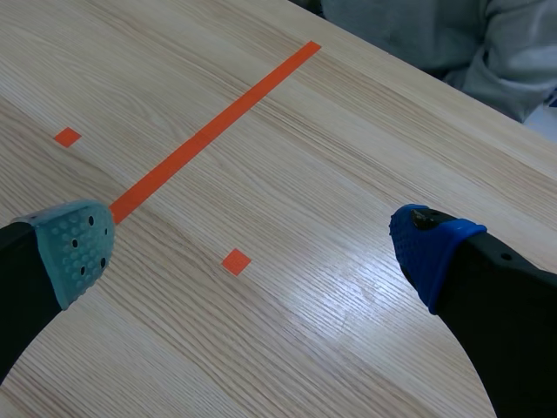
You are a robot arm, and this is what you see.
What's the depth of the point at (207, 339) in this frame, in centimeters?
27.3 cm
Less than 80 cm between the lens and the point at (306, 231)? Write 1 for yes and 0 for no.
1
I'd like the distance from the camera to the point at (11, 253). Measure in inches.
2.9 in
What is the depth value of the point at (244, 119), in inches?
15.6 in
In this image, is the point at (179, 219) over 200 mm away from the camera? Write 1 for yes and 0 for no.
1
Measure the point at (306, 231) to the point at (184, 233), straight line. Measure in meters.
0.117 m
